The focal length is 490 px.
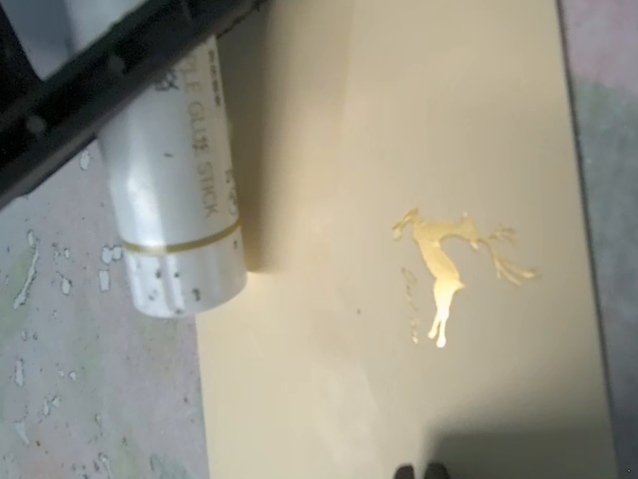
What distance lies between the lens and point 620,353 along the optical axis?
0.072 m

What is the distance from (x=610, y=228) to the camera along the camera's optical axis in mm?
71

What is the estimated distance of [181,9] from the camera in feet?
0.293

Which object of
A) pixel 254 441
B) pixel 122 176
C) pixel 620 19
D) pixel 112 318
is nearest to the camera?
pixel 620 19

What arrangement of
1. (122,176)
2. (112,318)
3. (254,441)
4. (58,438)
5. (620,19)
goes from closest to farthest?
(620,19), (122,176), (254,441), (112,318), (58,438)

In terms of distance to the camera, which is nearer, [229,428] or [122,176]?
[122,176]

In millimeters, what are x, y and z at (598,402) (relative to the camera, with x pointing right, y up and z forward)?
(45, -25, 74)

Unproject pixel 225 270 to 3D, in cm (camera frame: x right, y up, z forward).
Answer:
(-1.9, -0.6, 11.5)

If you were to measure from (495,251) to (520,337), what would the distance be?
0.015m

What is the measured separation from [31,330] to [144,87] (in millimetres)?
179

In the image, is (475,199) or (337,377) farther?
(337,377)

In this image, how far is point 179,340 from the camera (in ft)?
0.523

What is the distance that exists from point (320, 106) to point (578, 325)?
2.68 inches

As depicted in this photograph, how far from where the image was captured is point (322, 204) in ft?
0.367

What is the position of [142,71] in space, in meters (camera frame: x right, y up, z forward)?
(-0.029, 0.027, 0.090)

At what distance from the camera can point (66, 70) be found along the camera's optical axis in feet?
0.284

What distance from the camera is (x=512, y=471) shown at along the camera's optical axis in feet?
0.281

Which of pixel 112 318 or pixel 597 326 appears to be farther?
pixel 112 318

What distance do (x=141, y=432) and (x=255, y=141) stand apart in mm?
106

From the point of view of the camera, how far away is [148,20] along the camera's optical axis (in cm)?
8.9

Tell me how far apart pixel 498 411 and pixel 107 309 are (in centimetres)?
14.5

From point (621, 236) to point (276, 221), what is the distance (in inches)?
3.07

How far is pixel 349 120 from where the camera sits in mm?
104
